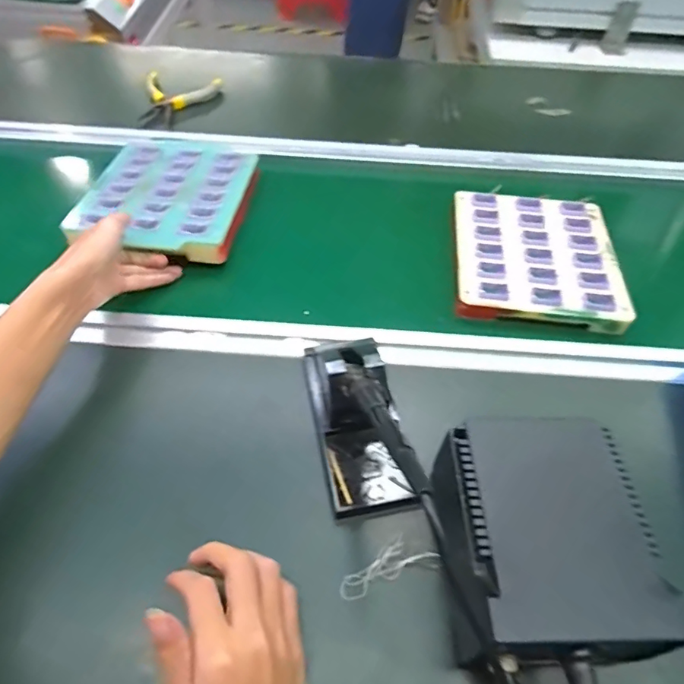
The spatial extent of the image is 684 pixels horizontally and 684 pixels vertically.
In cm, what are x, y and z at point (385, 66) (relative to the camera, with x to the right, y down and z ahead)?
(9.3, -58.6, 105.0)

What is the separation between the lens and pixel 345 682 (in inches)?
13.20

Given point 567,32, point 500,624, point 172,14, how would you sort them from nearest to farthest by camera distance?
point 500,624 < point 567,32 < point 172,14

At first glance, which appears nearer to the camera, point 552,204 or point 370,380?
point 370,380

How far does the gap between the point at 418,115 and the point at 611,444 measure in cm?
96.3

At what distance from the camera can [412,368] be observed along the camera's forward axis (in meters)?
0.47

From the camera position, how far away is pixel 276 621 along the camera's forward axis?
12.00 inches

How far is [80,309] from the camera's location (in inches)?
16.61

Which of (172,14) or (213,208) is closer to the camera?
(213,208)

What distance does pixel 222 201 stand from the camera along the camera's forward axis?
22.70 inches

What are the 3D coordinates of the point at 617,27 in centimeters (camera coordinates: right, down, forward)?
(50.1, -57.1, 89.7)

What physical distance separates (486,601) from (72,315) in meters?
0.38

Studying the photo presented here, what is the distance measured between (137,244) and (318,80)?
2.350ft

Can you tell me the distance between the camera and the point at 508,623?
10.65 inches

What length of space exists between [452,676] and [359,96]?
106.4 centimetres

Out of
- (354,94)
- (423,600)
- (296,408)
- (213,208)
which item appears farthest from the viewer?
(354,94)

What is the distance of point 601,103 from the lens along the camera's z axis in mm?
1018

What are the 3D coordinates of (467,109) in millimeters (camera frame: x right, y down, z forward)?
(279, -516, 1097)

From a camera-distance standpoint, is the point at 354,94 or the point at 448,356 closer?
the point at 448,356

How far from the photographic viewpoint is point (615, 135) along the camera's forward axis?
3.379 ft

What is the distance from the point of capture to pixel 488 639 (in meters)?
0.27

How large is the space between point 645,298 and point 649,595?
84.4 centimetres

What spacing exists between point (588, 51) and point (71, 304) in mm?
992
